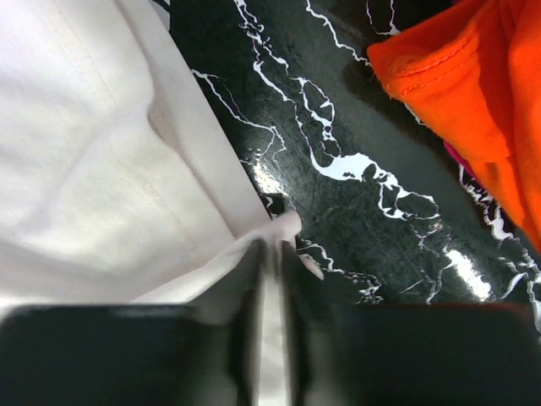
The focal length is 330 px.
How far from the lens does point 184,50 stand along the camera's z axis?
139 millimetres

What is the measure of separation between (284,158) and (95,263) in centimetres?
10.5

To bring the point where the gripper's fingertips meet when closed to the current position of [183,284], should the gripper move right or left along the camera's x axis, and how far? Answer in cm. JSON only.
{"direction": "left", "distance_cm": 4.3}

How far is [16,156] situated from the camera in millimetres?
138

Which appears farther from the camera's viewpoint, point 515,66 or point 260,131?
point 260,131

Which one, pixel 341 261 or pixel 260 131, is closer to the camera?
pixel 260 131

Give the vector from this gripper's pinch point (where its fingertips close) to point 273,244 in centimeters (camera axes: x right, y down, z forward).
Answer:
(0.2, -0.2, 0.2)

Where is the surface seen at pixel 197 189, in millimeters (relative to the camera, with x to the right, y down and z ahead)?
(-37, -8, 158)

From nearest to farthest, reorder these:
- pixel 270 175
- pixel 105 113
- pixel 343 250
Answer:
1. pixel 105 113
2. pixel 270 175
3. pixel 343 250

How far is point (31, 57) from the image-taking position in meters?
0.13

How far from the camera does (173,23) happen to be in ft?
0.44

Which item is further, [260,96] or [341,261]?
[341,261]

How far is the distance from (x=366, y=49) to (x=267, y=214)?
92mm

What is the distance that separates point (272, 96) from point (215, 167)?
42 mm

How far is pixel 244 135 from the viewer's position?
0.16m

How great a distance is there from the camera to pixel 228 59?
14.3cm

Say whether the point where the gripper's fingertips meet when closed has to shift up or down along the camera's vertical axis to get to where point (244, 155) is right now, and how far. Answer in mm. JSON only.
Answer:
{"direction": "up", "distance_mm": 44}

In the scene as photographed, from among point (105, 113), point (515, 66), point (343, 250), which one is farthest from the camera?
point (343, 250)

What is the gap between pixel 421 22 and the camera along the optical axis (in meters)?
0.15

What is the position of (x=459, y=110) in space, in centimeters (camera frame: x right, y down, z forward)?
(7.8, -4.0, 13.8)

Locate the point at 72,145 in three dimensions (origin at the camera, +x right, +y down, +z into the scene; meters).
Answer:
(-0.087, -0.026, 0.141)

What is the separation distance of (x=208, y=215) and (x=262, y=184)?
0.03 m

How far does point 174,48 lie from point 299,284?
0.11 metres

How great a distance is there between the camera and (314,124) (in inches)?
6.34

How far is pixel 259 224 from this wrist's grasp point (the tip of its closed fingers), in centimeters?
2.5

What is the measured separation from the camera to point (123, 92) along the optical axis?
0.453ft
